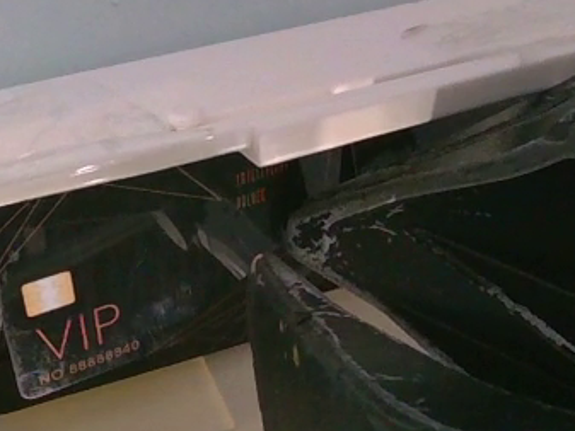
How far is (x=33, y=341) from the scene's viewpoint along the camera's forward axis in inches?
6.54

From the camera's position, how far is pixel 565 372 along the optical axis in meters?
0.139

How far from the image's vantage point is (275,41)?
0.178 meters

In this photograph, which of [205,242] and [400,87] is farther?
[205,242]

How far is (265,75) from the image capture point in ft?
0.507

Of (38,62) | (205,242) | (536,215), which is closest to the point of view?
(536,215)

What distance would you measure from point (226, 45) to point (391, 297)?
0.232 ft

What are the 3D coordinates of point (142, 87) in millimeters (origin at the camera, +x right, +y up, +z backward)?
(-30, 27, -151)

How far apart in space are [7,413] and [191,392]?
0.156ft

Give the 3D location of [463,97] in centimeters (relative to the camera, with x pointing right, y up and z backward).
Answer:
(3.1, 2.1, -14.1)

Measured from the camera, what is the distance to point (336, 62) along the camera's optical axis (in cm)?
15.9

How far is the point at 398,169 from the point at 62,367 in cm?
9.1

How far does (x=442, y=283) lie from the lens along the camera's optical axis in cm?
15.3

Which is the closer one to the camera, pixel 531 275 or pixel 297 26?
pixel 531 275

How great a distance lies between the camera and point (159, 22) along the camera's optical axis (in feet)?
0.558

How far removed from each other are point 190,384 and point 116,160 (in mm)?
94

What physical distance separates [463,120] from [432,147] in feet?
0.050

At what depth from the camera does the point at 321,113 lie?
13.1 centimetres

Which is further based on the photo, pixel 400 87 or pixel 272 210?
pixel 272 210

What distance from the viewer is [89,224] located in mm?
162

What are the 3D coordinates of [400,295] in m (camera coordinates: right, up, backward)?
(0.022, -0.016, -0.162)

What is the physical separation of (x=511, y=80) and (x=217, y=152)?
58 millimetres

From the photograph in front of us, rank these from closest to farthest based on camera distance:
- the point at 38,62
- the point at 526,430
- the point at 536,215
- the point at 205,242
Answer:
the point at 526,430 < the point at 536,215 < the point at 38,62 < the point at 205,242
